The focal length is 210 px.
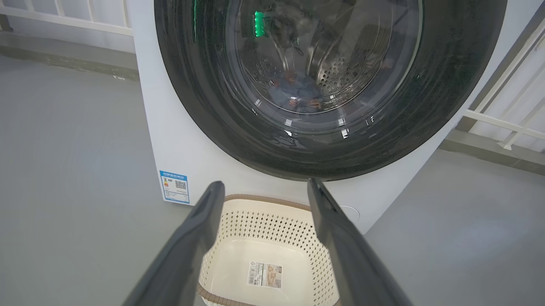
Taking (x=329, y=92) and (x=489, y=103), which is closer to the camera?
(x=329, y=92)

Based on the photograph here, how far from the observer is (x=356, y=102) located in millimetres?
376

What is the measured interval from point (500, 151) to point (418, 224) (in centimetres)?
94.3

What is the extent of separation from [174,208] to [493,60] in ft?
2.38

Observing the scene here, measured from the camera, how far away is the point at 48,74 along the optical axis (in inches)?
38.76

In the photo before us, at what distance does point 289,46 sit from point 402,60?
0.18m

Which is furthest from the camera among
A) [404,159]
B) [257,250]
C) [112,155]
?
[112,155]

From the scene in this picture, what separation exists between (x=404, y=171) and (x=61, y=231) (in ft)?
2.58

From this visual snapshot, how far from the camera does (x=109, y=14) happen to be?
3.218 ft

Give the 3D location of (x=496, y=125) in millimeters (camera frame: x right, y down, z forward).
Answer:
(1280, -128, 1119)

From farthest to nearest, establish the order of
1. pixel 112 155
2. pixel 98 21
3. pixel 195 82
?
pixel 98 21, pixel 112 155, pixel 195 82

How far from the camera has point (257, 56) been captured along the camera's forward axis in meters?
0.35

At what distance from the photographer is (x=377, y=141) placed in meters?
0.36

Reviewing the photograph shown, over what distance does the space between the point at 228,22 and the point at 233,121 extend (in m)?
0.15

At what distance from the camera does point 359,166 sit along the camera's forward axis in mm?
391

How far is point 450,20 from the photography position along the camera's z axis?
0.26 metres

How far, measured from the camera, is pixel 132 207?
0.55m

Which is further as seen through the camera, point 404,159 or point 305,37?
point 404,159

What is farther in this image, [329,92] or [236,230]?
[236,230]

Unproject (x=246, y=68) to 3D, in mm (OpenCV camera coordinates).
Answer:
(-41, -135, 353)

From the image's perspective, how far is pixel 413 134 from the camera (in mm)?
343

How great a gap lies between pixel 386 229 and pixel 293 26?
635 millimetres

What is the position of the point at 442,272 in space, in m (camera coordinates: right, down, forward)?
(0.472, 0.345, 0.551)
